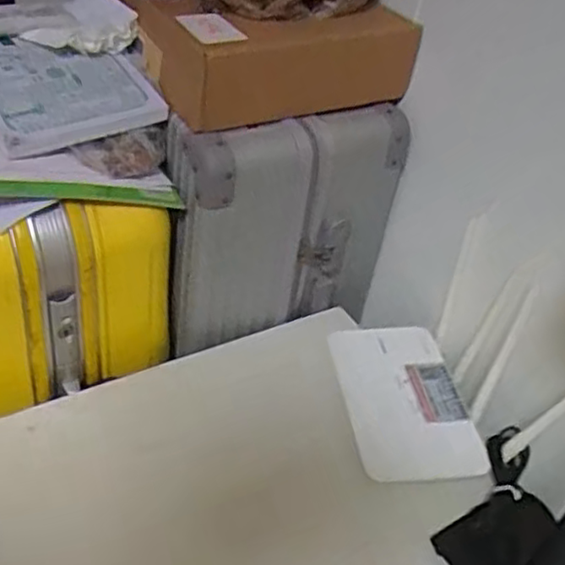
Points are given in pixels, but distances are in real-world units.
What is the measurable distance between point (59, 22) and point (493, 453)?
635 millimetres

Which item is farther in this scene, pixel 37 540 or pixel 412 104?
pixel 412 104

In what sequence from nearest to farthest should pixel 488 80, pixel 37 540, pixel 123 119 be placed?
1. pixel 37 540
2. pixel 123 119
3. pixel 488 80

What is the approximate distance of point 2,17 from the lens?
0.677m

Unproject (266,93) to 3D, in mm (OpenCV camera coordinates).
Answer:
(-16, -189, 657)

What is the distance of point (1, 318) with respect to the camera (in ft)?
2.038

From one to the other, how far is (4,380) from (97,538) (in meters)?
0.182

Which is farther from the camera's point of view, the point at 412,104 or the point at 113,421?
the point at 412,104

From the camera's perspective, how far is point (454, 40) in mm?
705

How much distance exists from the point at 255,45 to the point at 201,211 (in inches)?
6.79

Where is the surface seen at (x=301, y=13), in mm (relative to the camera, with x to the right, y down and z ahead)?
(21, -280, 676)

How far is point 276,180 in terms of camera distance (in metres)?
0.676

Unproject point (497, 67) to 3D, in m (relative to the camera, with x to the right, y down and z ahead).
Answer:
(0.229, -0.232, 0.723)

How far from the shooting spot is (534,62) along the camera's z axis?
28.23 inches

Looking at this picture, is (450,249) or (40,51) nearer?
(40,51)

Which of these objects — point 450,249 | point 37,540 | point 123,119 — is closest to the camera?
point 37,540

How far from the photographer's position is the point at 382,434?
0.707m

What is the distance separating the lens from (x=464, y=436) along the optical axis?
2.329 feet

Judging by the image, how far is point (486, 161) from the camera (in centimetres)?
77.5

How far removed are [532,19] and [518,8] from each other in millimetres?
20

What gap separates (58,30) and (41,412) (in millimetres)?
407

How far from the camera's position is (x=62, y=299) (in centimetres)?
64.1

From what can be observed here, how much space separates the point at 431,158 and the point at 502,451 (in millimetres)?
321
